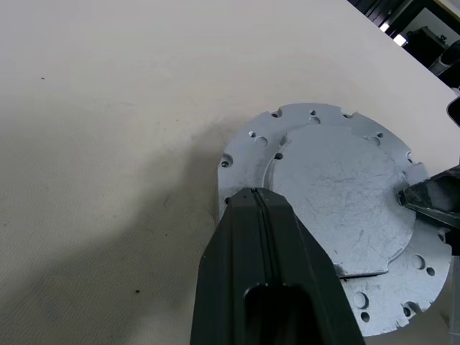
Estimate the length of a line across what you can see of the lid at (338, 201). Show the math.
Physical size ≈ 9.8 cm
Edges: (245, 125), (442, 286)
Apparent size = √((442 − 245)² + (286 − 125)²) = 254 px
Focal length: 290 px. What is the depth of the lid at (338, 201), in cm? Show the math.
Depth = focal length × physical size / apparent size = 290 × 9.8 / 254 = 11.2 cm
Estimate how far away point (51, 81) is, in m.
0.132
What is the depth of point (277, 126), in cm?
13.0
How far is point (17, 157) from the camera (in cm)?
11.0
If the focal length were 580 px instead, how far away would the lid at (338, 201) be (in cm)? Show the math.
Depth = focal length × physical size / apparent size = 580 × 9.8 / 254 = 22.4 cm
